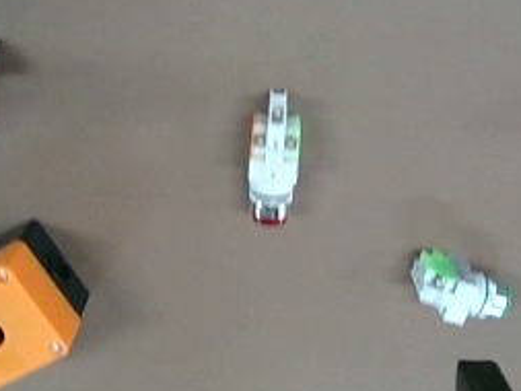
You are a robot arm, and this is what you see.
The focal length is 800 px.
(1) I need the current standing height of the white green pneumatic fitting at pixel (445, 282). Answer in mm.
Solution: ~38 millimeters.
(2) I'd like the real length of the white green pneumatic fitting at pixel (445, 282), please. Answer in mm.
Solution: ~65 millimeters.
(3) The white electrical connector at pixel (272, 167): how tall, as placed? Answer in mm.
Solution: ~36 millimeters.
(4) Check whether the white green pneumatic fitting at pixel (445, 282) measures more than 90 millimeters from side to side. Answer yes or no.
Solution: No.
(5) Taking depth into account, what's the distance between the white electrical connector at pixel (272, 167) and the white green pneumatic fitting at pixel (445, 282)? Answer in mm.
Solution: ~139 millimeters.
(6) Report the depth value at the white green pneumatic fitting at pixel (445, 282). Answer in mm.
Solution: ~515 millimeters.
